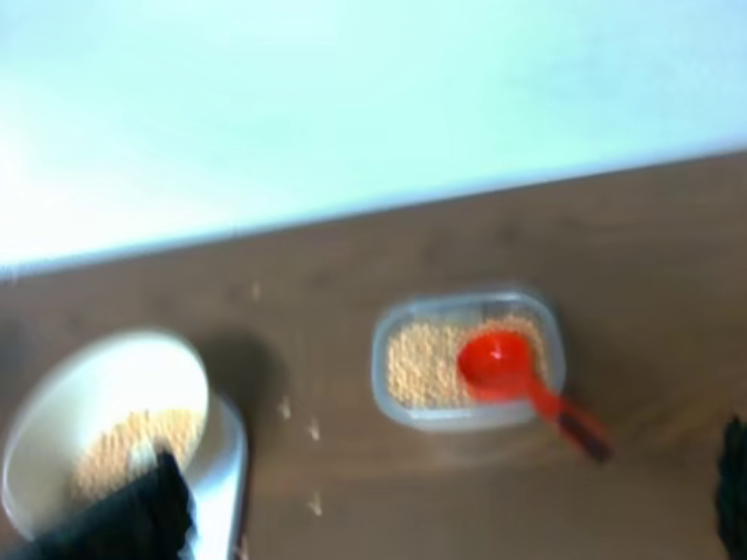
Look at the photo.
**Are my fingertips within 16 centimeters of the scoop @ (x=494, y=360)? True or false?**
False

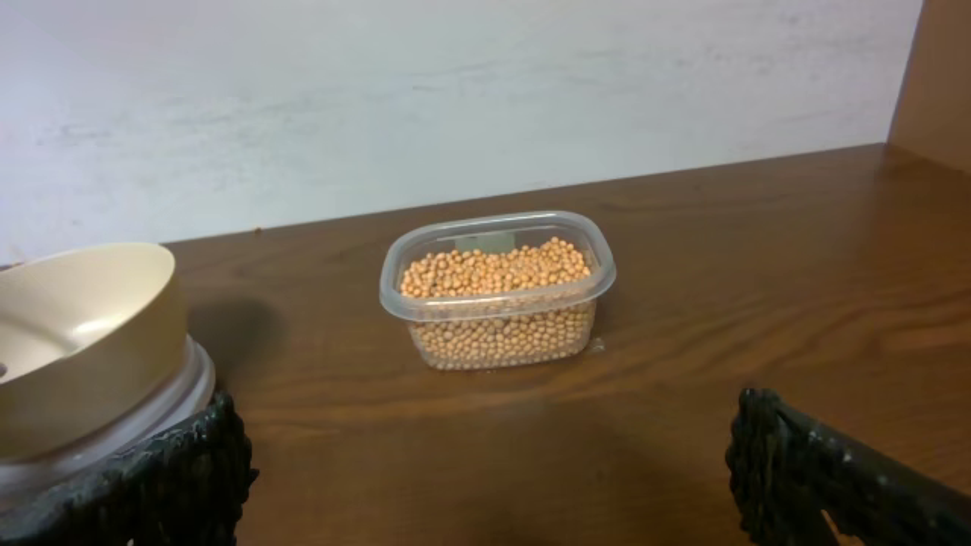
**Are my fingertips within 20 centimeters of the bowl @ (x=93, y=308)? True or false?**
False

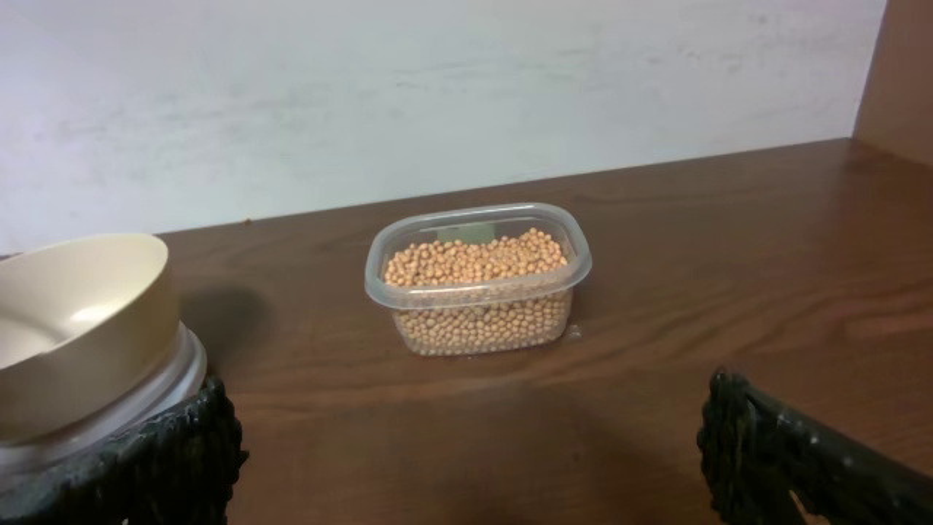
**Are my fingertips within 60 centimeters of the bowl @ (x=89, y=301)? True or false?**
True

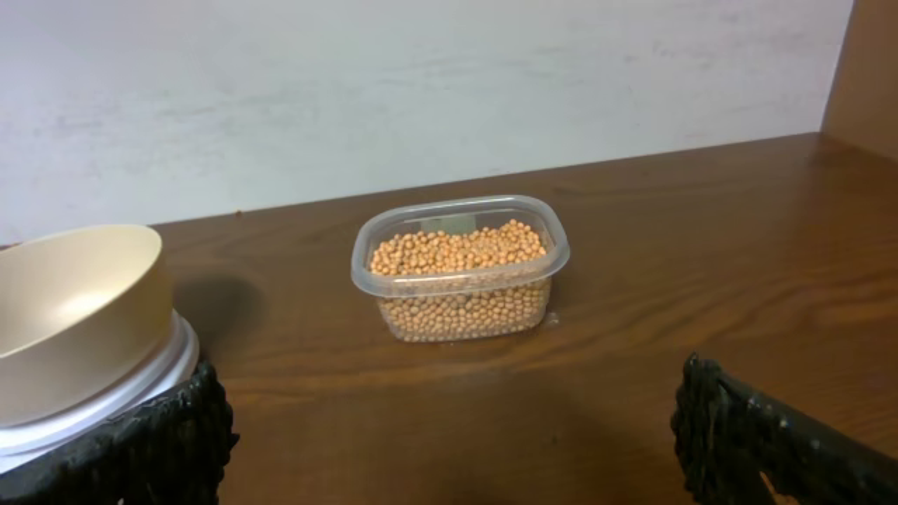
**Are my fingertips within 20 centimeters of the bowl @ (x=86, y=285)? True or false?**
False

